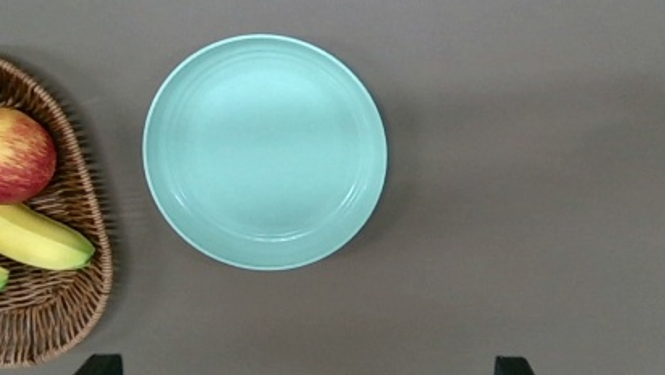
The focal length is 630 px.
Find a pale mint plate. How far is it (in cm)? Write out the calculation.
Pixel: (267, 149)
Edge pixels: (142, 152), (388, 152)
Size in pixels = 388 - 142 = 246 px
True size ~ 19.9 cm
Distance = focal length * true size / size in pixels = 630 * 19.9 / 246 = 51.0 cm
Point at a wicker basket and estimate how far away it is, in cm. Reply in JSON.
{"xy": [25, 327], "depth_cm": 55.3}
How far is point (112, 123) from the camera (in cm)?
52.6
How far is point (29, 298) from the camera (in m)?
0.56
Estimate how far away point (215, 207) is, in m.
0.53
